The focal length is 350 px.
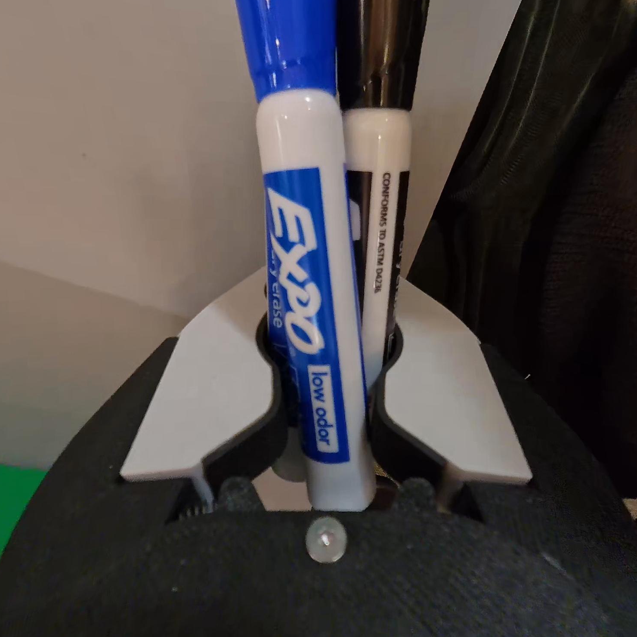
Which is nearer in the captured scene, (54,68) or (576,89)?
(54,68)

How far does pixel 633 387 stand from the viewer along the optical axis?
206 mm

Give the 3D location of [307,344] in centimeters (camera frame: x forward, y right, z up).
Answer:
(7.5, -0.2, -0.5)

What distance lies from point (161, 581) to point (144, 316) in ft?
0.45

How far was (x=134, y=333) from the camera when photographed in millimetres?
165

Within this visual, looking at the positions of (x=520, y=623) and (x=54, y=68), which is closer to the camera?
(x=520, y=623)

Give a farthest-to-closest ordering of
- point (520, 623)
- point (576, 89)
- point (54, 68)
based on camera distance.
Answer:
point (576, 89), point (54, 68), point (520, 623)

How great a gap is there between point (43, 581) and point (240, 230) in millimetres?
138

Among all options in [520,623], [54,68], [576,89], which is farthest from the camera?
[576,89]

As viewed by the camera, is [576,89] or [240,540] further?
[576,89]

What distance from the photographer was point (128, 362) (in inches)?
6.61

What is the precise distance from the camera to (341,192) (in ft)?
0.22

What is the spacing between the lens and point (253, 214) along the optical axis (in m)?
0.17

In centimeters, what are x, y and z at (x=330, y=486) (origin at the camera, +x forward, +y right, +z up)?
(8.5, 0.3, -4.0)

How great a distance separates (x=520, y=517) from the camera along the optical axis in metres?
0.06

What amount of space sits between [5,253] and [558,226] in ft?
1.02

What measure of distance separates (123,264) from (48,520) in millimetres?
121

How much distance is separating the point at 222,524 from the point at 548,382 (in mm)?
294

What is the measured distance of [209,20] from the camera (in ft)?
0.46

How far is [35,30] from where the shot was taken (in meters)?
0.13

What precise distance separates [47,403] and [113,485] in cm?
13.2

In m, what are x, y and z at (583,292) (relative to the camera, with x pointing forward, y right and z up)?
(0.229, 0.181, 0.019)

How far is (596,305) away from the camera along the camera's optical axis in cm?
22.4
